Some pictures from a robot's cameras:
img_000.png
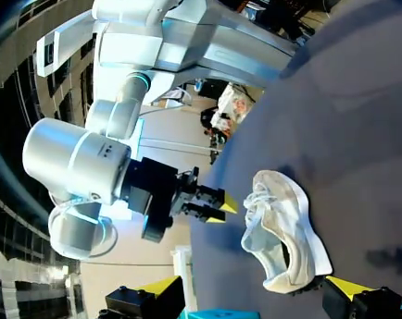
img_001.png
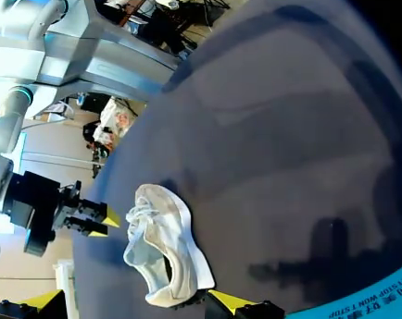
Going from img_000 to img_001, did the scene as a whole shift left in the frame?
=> yes
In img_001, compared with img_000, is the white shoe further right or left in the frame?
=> left
